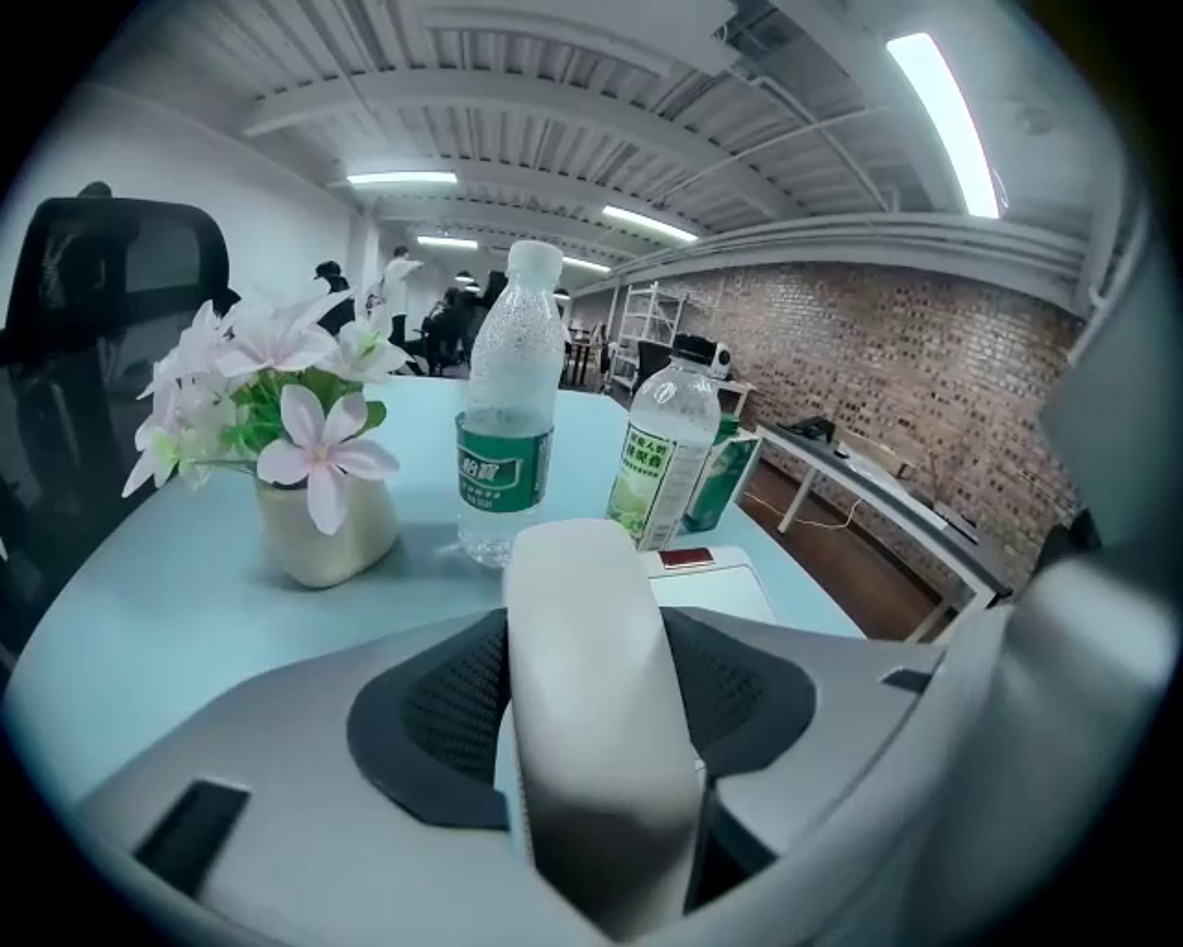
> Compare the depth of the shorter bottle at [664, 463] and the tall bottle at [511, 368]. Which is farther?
the shorter bottle
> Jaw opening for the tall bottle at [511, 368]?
about 5.8 centimeters
